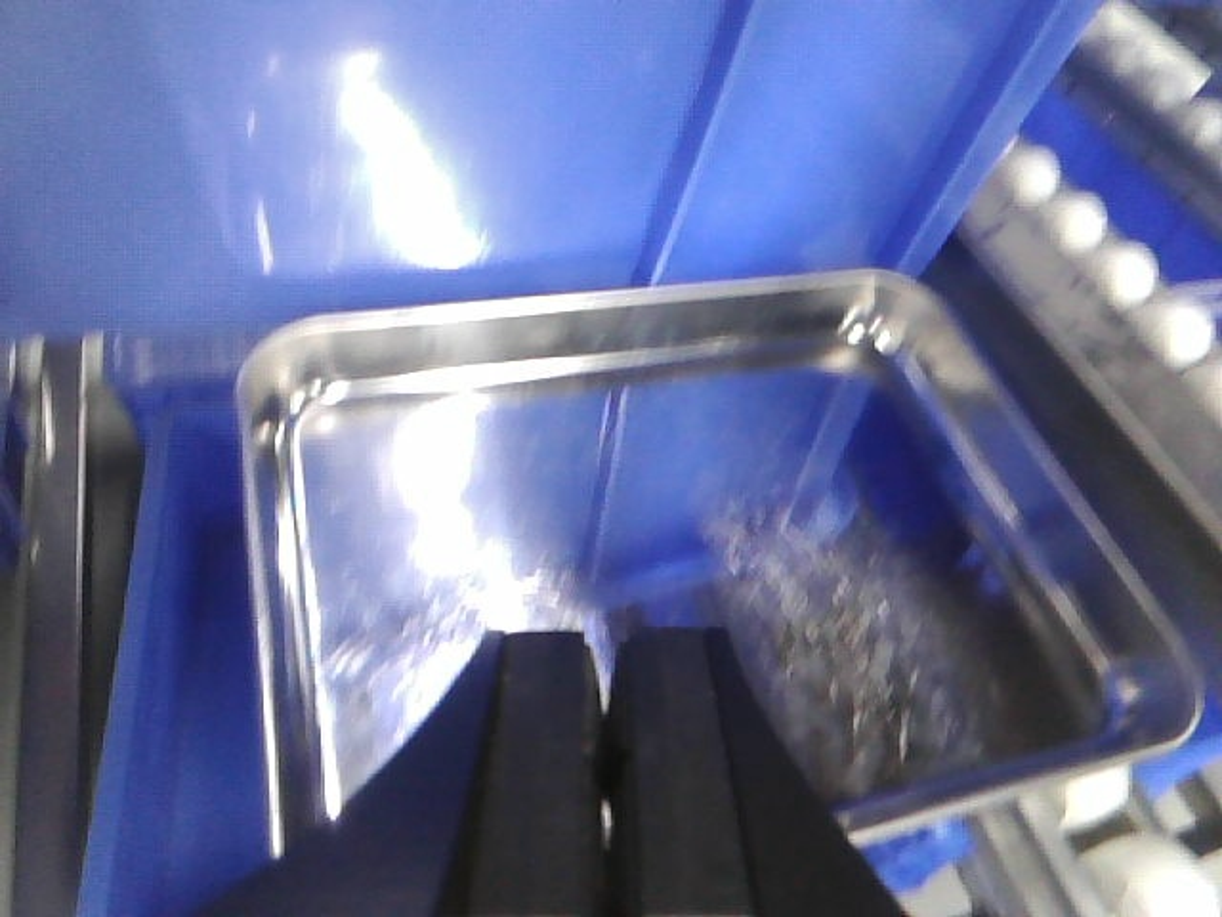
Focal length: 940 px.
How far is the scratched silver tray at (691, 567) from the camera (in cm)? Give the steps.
True span: about 25.2 cm
Opposite edges: (256, 600), (1107, 536)
Span in the image = sqrt((1107 - 256)^2 + (600 - 536)^2) = 853 px
Distance = focal length * true span / span in the image = 940 * 25.2 / 853 = 27.8 cm
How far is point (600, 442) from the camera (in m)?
0.324
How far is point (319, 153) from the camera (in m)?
0.253
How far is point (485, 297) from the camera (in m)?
0.322
